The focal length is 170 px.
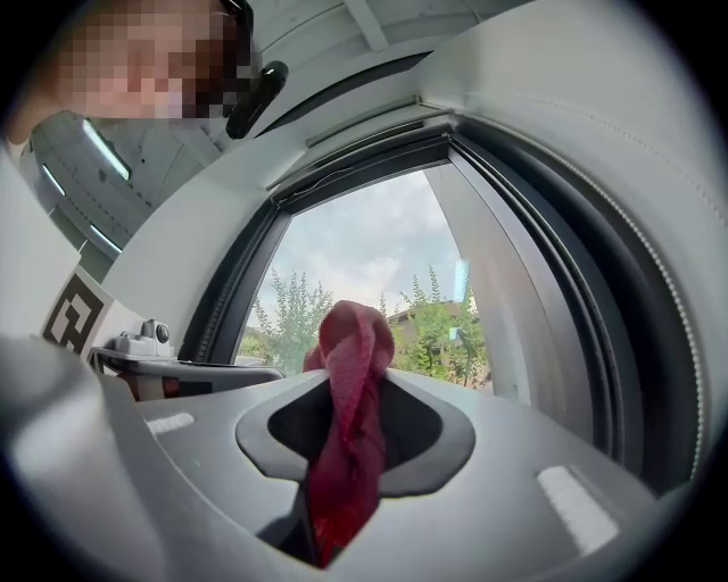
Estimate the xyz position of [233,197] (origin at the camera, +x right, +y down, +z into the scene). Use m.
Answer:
(-0.442, -0.307, 0.463)

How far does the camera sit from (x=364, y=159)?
457 millimetres

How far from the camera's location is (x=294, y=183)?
1.815 ft

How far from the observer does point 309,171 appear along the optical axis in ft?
1.73

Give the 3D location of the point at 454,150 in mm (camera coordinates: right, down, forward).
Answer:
(249, -375, 364)

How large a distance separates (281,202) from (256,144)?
13.17 inches

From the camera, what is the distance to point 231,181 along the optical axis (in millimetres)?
453

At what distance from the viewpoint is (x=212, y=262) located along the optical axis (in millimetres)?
392

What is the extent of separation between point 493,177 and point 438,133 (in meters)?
0.28

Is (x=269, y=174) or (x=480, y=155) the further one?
(x=269, y=174)

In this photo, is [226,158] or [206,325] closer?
[206,325]

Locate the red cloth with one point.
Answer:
[353, 409]

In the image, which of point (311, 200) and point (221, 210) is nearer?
point (221, 210)

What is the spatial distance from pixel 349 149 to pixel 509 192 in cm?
47.7

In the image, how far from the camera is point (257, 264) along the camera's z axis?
49.5cm

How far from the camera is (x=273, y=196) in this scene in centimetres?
59.5

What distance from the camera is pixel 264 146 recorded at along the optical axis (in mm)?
591

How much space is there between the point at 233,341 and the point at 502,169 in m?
0.70
